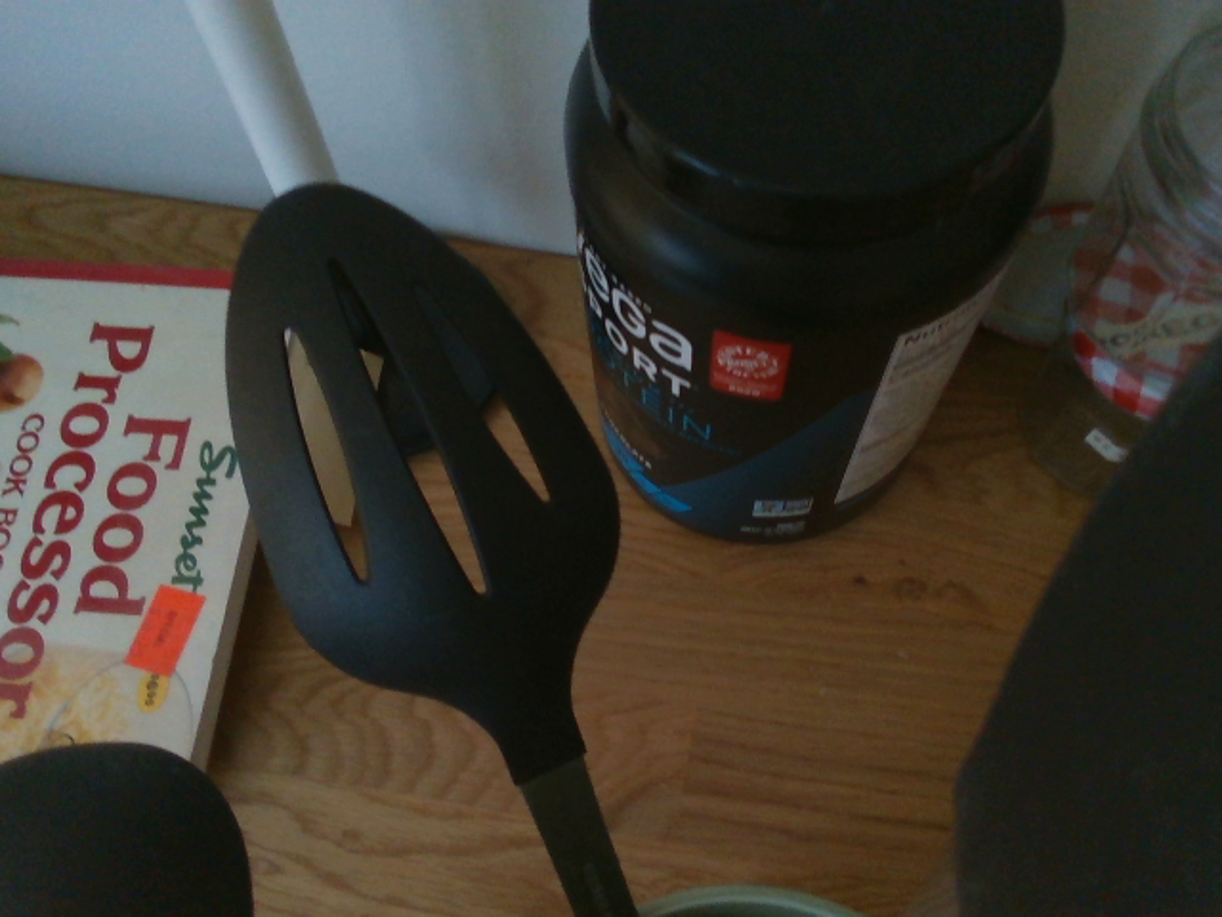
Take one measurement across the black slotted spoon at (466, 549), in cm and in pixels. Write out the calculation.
Physical size ~ 6.4 cm
Edge pixels: (301, 633), (610, 478)
Size in the image = sqrt((610 - 301)**2 + (633 - 478)**2) = 346 px
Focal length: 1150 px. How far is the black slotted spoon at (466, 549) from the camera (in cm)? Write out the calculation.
Distance = focal length * physical size / size in the image = 1150 * 6.4 / 346 = 21.3 cm
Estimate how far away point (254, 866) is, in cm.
41.7
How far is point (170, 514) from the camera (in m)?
0.438
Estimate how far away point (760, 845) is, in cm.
41.7
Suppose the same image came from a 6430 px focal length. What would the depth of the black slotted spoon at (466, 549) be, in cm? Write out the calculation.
Distance = focal length * physical size / size in the image = 6430 * 6.4 / 346 = 118.9 cm
